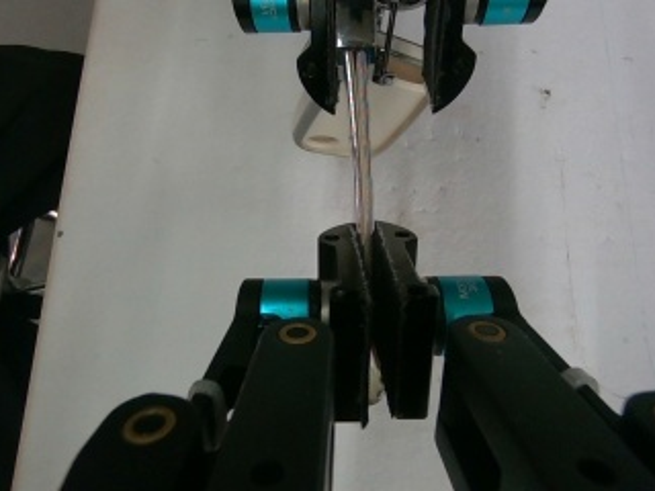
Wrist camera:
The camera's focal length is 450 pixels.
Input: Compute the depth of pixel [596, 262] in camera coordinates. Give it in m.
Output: approx. 0.234m
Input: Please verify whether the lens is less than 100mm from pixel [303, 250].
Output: no
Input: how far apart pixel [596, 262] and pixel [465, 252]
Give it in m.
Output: approx. 0.070m
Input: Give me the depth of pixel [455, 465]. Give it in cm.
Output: approx. 7.0cm
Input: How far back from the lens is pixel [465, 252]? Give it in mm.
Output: approx. 230mm
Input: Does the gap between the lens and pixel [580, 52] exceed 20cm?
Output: yes
